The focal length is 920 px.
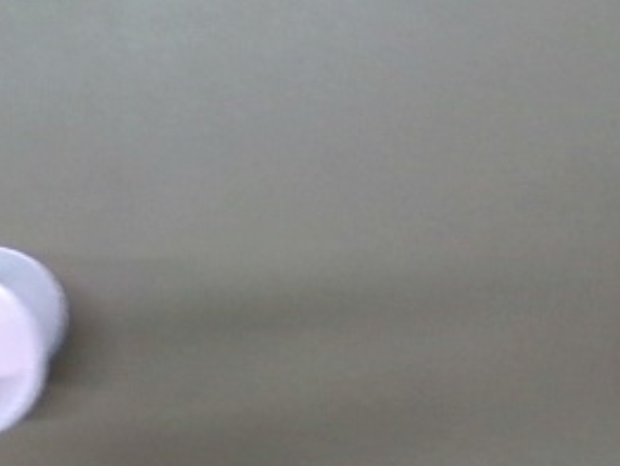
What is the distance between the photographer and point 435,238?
567 millimetres

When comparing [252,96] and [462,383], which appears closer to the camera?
[252,96]

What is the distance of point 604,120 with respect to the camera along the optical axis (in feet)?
1.861

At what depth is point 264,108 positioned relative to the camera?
546 mm

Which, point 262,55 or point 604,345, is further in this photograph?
point 604,345

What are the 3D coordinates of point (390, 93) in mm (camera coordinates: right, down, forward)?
(46, -80, 552)

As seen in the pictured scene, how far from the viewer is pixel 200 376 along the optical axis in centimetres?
56.4

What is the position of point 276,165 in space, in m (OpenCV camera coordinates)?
(-0.020, -0.039, 0.551)

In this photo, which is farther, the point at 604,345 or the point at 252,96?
the point at 604,345

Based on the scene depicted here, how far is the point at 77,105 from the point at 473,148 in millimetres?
235

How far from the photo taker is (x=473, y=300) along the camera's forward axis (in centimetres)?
57.5

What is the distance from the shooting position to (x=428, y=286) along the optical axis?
571mm

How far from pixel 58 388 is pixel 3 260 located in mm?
89

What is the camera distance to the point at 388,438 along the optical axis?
58.2cm

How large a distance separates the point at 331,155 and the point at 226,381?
152mm

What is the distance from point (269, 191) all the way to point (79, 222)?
115 mm

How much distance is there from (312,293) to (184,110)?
0.438 feet

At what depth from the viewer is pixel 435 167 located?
561 mm

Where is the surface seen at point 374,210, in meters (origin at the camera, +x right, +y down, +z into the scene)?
(0.038, -0.013, 0.561)

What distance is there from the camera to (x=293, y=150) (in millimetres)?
551
